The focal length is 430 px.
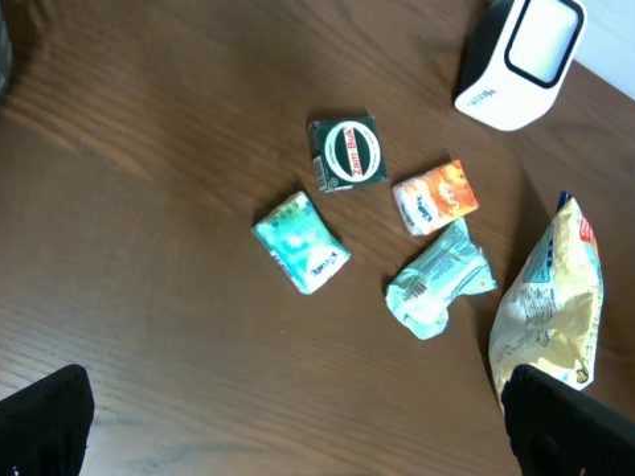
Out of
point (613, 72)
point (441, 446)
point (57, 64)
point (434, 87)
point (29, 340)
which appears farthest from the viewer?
point (613, 72)

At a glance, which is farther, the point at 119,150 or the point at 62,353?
the point at 119,150

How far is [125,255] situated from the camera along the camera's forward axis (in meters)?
0.332

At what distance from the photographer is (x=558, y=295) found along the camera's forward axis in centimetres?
41.2

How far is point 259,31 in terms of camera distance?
394mm

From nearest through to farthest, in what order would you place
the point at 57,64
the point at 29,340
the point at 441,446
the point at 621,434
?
the point at 621,434 → the point at 29,340 → the point at 57,64 → the point at 441,446

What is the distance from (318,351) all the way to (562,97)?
0.446m

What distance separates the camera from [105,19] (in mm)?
341

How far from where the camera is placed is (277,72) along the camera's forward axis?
398 millimetres

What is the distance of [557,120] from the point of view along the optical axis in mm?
544

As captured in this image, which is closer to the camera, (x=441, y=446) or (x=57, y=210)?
(x=57, y=210)

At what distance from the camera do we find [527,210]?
1.668 feet

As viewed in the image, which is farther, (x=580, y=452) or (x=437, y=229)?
(x=437, y=229)

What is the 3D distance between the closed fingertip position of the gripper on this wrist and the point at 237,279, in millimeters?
278

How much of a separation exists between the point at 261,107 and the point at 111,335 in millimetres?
231

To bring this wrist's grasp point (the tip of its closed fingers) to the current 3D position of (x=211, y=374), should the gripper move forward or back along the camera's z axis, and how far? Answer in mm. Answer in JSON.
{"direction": "forward", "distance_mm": 255}

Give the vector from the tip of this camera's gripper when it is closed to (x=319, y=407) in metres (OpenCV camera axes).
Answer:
(0.008, 0.119, 0.290)

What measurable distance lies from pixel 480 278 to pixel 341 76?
0.240 metres

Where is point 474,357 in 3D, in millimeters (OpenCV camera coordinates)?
(164, 126, 459)

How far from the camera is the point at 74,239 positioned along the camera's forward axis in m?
0.319

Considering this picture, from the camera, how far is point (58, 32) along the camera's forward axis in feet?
1.071

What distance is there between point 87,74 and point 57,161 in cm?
7.5

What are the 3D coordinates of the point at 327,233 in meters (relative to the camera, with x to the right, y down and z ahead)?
(0.008, -0.004, 0.367)

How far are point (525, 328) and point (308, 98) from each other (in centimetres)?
31.0

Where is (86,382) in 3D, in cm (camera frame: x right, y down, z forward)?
(-5.1, 3.2, 9.2)

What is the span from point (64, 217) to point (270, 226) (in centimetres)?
15.9

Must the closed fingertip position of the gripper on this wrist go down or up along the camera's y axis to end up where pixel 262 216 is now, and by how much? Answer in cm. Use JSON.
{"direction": "up", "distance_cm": 5.3}
